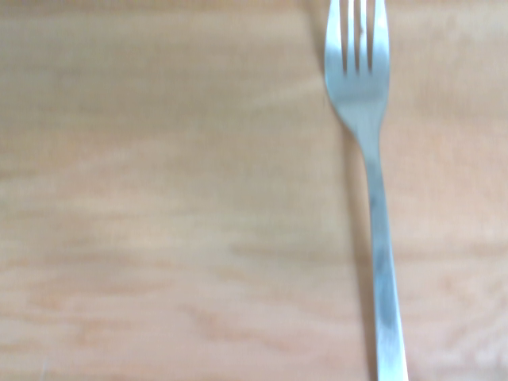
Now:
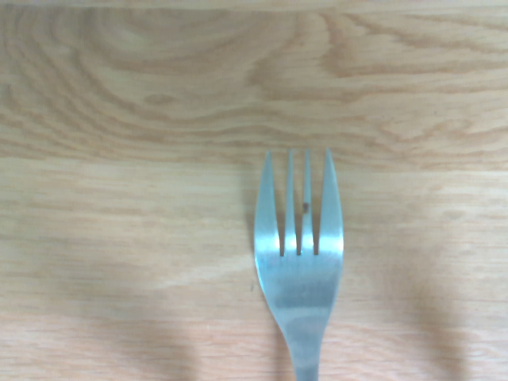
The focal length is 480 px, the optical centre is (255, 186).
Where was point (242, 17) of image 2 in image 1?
out of view
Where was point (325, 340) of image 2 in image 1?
[381, 136]
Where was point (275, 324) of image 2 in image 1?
[342, 128]
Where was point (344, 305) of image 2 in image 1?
[393, 110]
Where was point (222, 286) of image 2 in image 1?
[300, 103]
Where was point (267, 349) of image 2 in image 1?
[338, 149]
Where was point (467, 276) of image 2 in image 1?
[480, 83]
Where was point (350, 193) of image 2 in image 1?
[391, 27]
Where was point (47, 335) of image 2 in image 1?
[170, 148]
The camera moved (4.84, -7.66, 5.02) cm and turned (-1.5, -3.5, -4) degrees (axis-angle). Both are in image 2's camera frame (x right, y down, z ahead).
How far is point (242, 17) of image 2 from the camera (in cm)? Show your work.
Same point in image 1: out of view, so can't triangulate
Estimated depth ≈ 17.0 cm
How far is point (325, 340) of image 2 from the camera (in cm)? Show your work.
Same point in image 1: (381, 136)
Lens distortion: small
Without the rotation = (381, 136) rotated by (1.5, 3.5, 4) degrees = (417, 132)
Shift in y = 132 - 340 = -208 px
Pixels from centre = 132 - 186 = -54 px
Depth = (focal length · move down - pixels from centre · move ahead) / shift = (480 · (-7.66) - (-54) · 5.02) / (-208) = (-3676.8 - (-271.08)) / (-208) = -3405.72 / (-208) = 16.4 cm
